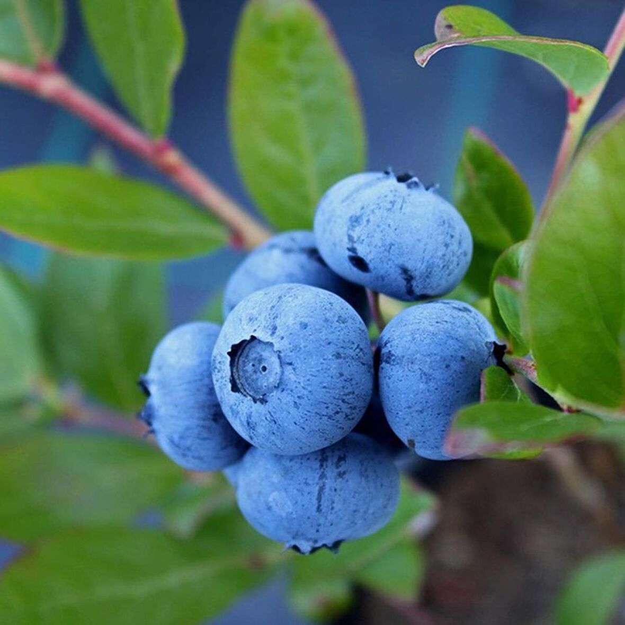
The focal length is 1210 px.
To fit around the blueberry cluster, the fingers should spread 35 millimeters.
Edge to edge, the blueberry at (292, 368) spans 15 millimeters.
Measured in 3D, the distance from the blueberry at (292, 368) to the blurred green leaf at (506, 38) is 36 millimeters.
